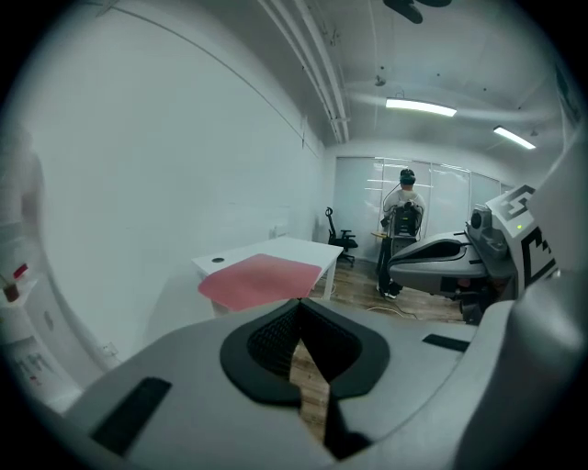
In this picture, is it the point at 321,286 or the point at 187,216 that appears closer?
the point at 187,216

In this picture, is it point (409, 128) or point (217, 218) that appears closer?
point (217, 218)

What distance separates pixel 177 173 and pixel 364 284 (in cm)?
241.4

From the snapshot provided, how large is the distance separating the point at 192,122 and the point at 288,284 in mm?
1024

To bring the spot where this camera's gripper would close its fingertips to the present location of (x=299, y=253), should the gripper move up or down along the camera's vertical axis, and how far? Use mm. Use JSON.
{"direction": "down", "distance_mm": 88}

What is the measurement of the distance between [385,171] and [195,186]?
3393mm

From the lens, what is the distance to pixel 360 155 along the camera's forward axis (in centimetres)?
278.1

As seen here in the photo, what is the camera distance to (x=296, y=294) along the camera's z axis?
448mm

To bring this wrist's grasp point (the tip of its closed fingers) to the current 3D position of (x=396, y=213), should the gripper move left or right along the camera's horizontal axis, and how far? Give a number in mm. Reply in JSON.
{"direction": "right", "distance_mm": 1088}

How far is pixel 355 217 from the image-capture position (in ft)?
9.928

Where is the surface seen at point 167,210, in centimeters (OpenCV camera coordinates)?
(-67.7, -11.4, 57.4)

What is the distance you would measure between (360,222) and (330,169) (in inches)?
56.70

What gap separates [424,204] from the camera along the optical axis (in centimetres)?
122.0

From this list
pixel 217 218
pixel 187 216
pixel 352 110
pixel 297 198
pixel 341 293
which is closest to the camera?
pixel 187 216

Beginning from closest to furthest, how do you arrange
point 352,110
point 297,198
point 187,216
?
point 187,216 → point 297,198 → point 352,110

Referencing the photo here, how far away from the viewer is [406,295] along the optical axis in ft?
4.999

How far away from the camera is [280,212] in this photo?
64.78 inches

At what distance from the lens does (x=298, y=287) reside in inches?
19.31

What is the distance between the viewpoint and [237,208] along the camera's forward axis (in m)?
1.043

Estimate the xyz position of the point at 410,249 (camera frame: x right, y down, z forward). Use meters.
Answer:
(0.146, 0.022, 0.148)

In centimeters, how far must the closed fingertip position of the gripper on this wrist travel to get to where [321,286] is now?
189.3

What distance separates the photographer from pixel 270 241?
1.159 m

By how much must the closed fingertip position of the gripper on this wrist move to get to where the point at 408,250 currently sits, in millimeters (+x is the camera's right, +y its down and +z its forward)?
(136, -30, 38)

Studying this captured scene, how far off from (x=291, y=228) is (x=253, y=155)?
3.659ft

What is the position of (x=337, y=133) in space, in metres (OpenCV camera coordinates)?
(0.870, -2.067, 2.478)

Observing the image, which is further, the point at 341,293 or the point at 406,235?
the point at 341,293

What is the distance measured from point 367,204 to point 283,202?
84.51 inches
